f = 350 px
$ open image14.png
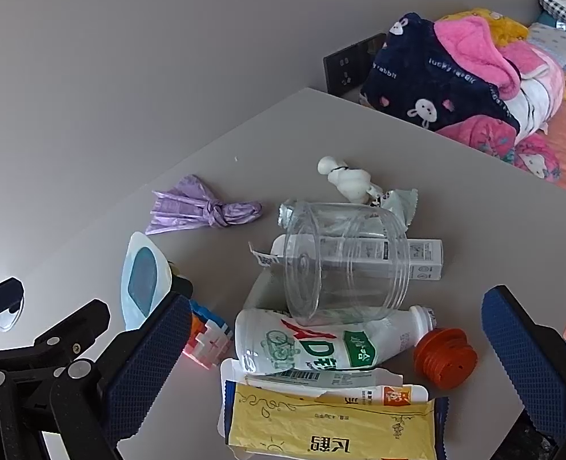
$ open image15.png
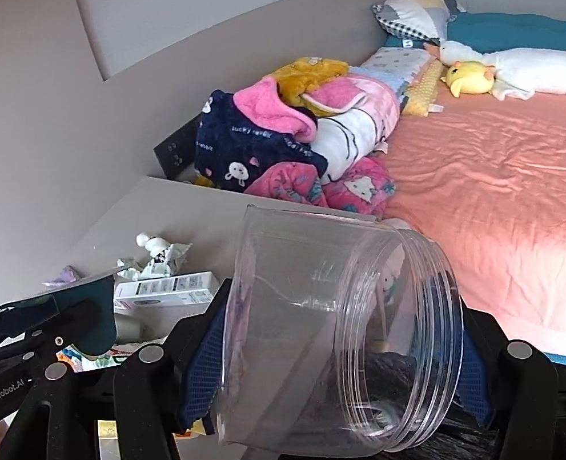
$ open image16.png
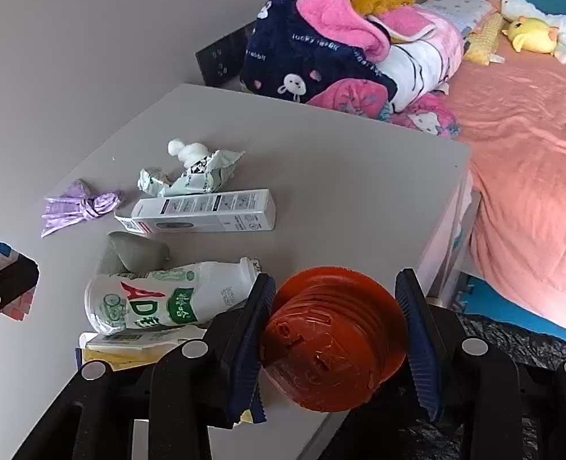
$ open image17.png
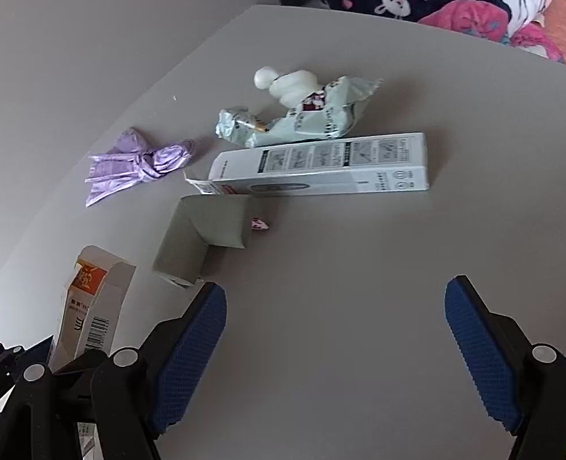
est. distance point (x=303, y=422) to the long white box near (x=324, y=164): 14.8 cm
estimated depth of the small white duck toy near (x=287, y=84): 24.1 cm
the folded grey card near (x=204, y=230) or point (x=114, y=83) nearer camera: the folded grey card near (x=204, y=230)
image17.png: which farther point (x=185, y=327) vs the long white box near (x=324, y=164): the long white box near (x=324, y=164)
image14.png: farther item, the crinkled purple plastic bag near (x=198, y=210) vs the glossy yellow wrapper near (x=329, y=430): the crinkled purple plastic bag
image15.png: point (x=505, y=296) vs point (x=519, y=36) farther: point (x=519, y=36)
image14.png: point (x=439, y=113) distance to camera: 50.1 cm
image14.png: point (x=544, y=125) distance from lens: 71.3 cm
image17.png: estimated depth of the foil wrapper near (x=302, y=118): 21.1 cm
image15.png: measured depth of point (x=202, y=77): 76.1 cm
